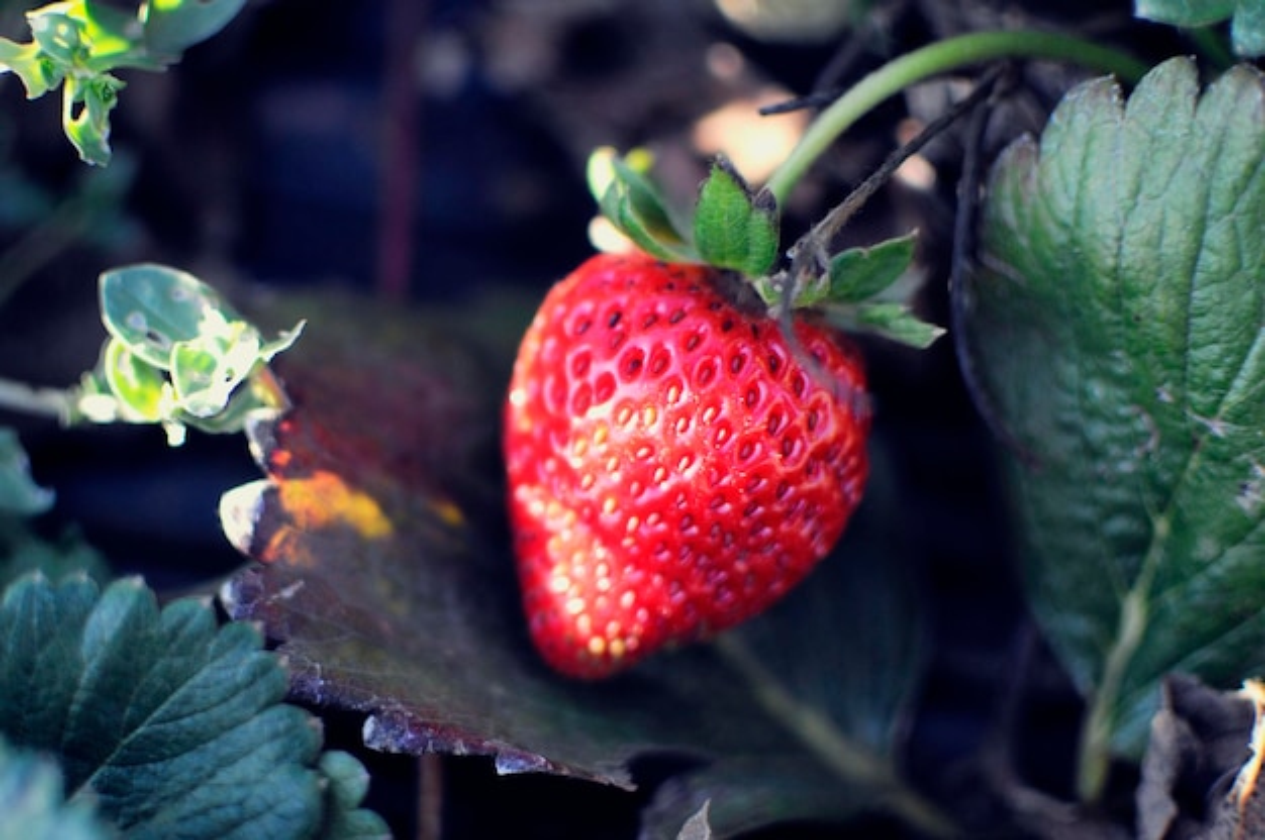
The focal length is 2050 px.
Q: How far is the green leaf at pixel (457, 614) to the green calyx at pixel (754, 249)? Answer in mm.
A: I'd say 44 mm.
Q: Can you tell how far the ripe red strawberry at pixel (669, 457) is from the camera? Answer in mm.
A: Maybe 171 mm.
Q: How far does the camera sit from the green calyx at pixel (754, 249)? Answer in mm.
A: Somewhere near 167 mm.
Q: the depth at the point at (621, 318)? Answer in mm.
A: Depth: 175 mm.
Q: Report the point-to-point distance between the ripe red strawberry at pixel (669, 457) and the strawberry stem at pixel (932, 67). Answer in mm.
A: Straight line: 40 mm.
